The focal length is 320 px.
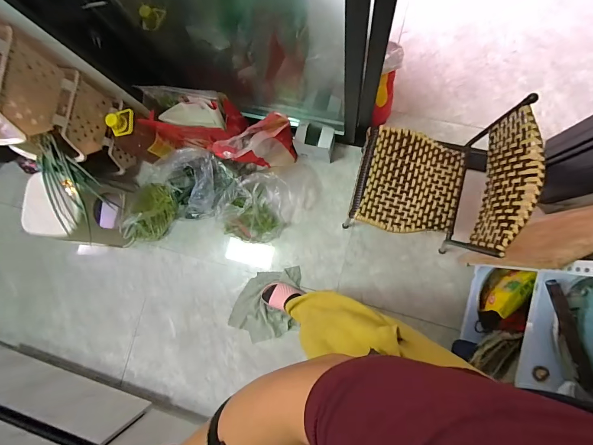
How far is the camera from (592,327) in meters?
0.66

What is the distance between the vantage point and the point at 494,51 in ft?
4.18

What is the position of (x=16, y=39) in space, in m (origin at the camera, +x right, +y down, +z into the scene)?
(-0.785, -0.515, 0.898)

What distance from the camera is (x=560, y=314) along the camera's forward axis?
683mm

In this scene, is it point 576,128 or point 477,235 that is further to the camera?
point 576,128

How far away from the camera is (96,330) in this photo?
54.09 inches

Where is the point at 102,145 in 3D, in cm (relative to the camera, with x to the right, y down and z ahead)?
(-75.4, -29.8, 124.3)

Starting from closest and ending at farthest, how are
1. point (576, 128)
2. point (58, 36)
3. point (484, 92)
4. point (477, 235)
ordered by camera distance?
1. point (477, 235)
2. point (58, 36)
3. point (576, 128)
4. point (484, 92)

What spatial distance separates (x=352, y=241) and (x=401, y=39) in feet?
2.92

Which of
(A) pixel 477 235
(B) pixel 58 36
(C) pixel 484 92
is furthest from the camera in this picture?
(C) pixel 484 92

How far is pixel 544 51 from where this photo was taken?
1239 millimetres

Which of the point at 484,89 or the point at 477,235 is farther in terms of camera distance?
the point at 484,89

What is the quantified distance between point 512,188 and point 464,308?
602mm

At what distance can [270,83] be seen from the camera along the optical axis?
1199mm

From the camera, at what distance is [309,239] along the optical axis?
1.32 meters

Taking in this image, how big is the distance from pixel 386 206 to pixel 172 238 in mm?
918

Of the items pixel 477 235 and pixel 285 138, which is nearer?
pixel 477 235

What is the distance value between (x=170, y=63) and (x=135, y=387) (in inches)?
50.42

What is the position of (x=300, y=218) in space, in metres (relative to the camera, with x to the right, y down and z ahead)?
(0.017, -0.017, 1.331)

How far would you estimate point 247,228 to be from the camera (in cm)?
128.7

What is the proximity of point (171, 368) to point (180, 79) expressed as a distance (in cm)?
116.2

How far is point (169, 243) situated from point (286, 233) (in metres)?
0.52

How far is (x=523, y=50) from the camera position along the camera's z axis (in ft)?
4.10
